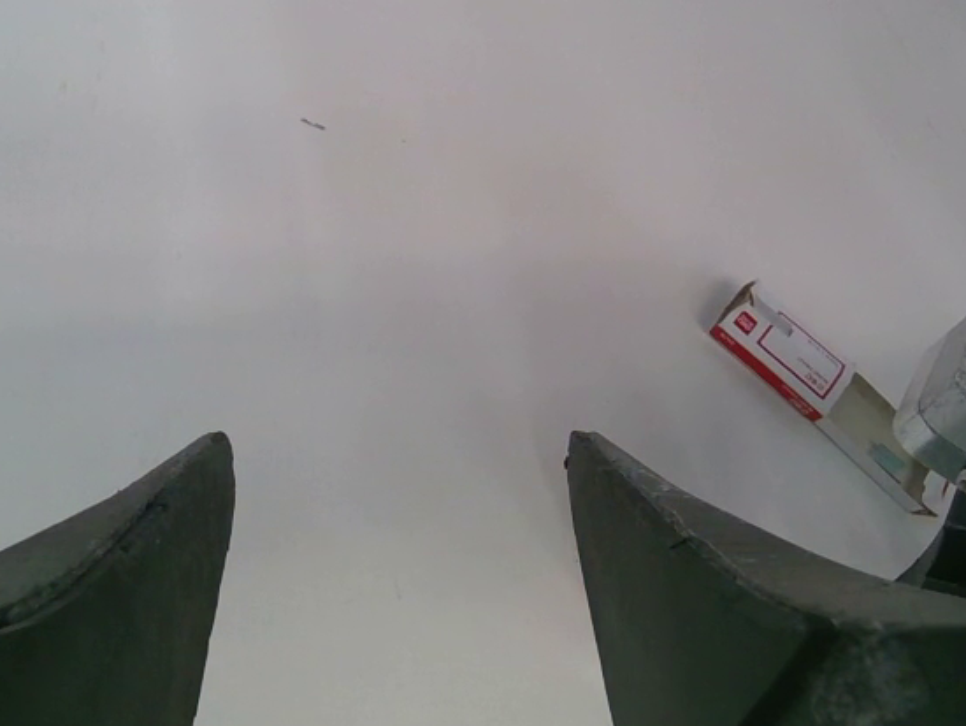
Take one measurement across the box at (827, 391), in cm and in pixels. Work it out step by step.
True size ~ 13.3 cm
Edge pixels: (729, 302), (924, 479)
Size in pixels = sqrt((924 - 729)**2 + (479 - 302)**2) = 263 px
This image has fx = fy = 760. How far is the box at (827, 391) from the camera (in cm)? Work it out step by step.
Depth = focal length * true size / size in pixels = 760 * 13.3 / 263 = 38.4 cm
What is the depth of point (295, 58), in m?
0.389
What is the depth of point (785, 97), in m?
0.498
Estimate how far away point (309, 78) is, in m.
0.386
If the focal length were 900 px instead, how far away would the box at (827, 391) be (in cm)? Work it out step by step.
Depth = focal length * true size / size in pixels = 900 * 13.3 / 263 = 45.5 cm
